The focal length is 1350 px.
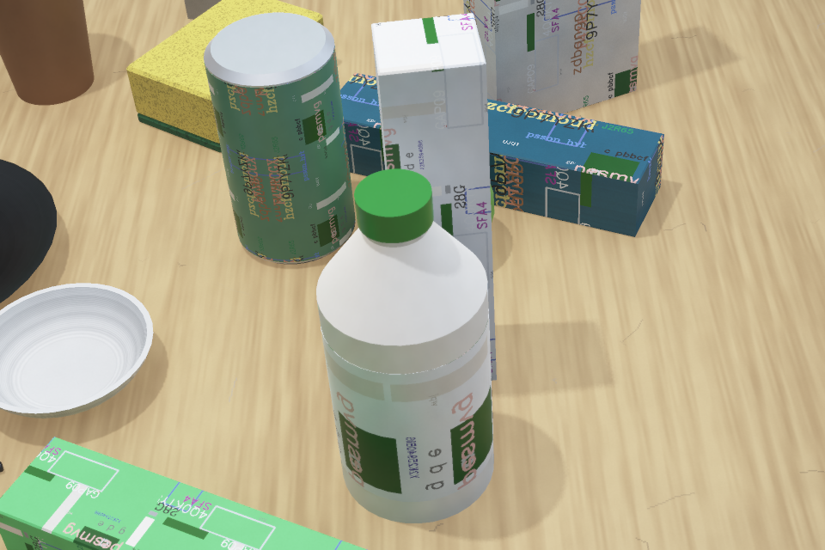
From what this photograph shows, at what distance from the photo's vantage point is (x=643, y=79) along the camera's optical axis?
2.775ft

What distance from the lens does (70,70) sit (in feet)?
2.810

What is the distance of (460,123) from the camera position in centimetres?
55.6

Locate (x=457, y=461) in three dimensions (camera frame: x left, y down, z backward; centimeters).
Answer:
(-1.9, 8.0, -57.6)

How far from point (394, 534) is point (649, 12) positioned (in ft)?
1.505

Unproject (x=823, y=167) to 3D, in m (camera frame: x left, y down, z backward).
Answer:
(-0.234, -0.061, -0.767)

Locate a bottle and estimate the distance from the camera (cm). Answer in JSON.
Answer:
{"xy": [408, 356], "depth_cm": 52.7}

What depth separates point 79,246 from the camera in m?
0.757

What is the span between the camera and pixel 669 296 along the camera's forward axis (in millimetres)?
695

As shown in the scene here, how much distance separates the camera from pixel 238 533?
0.553 meters

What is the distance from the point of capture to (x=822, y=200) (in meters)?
0.745

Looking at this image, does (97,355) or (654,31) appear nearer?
(97,355)

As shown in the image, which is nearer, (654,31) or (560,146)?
(560,146)

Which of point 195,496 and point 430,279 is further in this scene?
point 195,496

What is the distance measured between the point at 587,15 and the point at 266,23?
0.202 m

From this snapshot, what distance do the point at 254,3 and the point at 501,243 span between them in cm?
25.4

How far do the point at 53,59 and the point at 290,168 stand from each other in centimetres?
24.1

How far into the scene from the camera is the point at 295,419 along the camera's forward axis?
2.123ft
